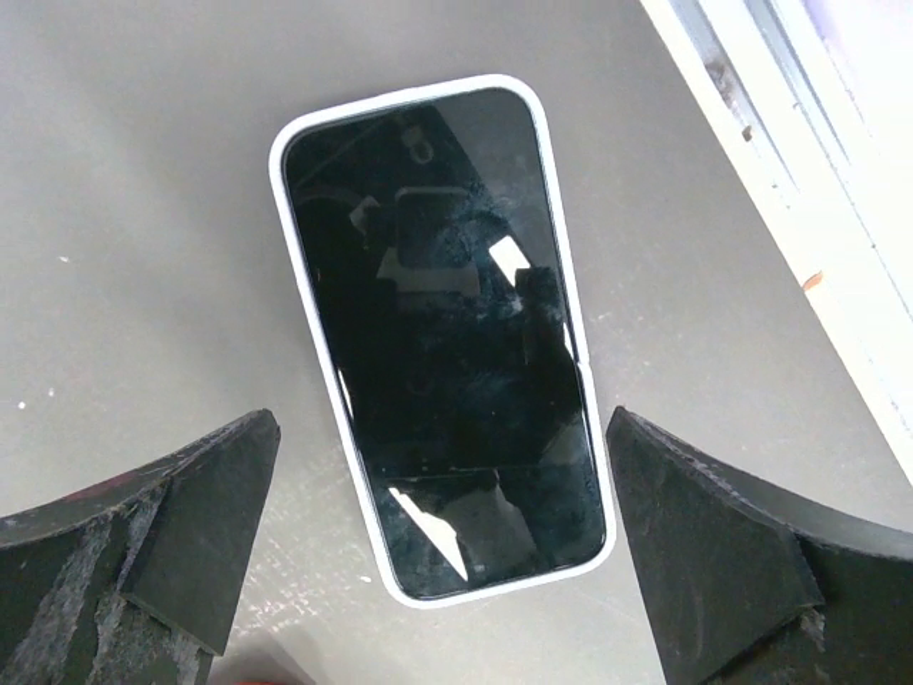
Along the approach axis only, how far from the fingertips to the phone at (435, 336)?

2.8 cm

How far should you strafe to line up with the phone at (435, 336)?

0.2 cm left

